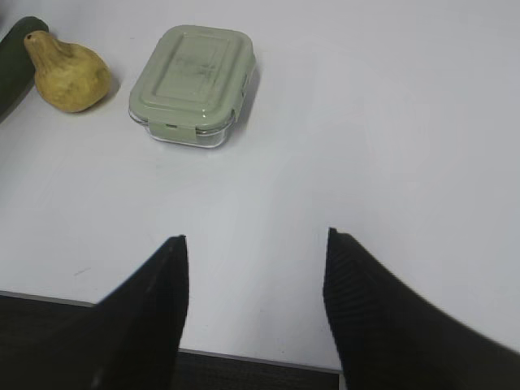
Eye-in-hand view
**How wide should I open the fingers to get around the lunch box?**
10.6 cm

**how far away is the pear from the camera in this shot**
40.5 cm

